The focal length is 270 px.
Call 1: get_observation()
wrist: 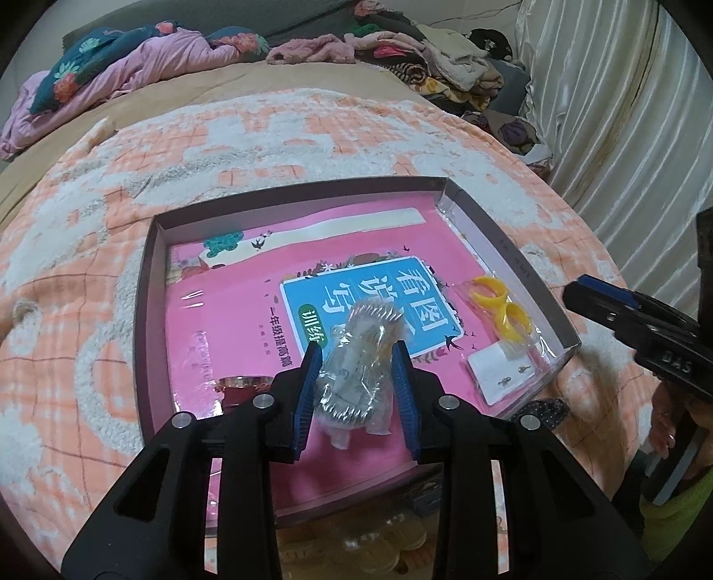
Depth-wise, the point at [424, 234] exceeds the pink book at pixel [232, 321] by 9.2 centimetres.
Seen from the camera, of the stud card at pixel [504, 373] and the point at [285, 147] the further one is the point at [285, 147].
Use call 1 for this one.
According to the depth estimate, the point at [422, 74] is 114.5 centimetres from the camera.
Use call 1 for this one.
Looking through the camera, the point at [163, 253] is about 18.9 centimetres away.
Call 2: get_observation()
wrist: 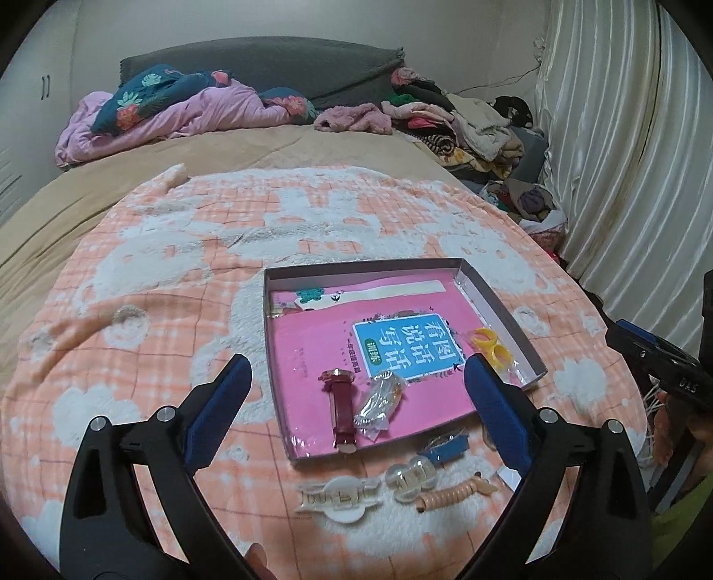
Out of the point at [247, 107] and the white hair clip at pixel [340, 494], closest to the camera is the white hair clip at pixel [340, 494].
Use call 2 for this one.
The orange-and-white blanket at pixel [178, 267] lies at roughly 34.3 centimetres from the camera.
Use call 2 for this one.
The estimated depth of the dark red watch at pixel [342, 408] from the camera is 20.0 centimetres.
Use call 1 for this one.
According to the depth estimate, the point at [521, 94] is 121.8 centimetres from the camera.
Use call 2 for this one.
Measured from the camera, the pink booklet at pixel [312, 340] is 30.0 centimetres away.
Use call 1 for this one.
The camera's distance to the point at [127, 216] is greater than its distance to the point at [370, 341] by 9.1 centimetres.
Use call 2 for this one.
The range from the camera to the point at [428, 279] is 41.1 centimetres.
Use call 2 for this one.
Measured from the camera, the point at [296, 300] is 34.2 centimetres away.
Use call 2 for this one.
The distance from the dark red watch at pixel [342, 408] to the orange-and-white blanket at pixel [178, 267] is 31.1 centimetres.
